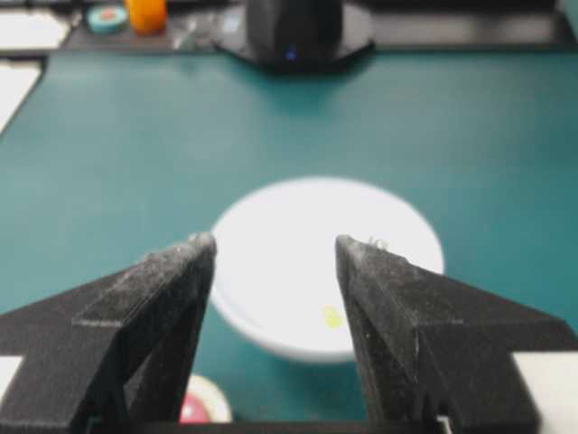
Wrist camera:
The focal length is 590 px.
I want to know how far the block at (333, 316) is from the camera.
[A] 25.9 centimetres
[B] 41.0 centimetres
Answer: [B] 41.0 centimetres
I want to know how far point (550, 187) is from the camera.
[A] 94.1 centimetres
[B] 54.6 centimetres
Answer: [B] 54.6 centimetres
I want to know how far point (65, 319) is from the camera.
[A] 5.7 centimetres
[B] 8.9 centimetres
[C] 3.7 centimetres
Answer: [B] 8.9 centimetres
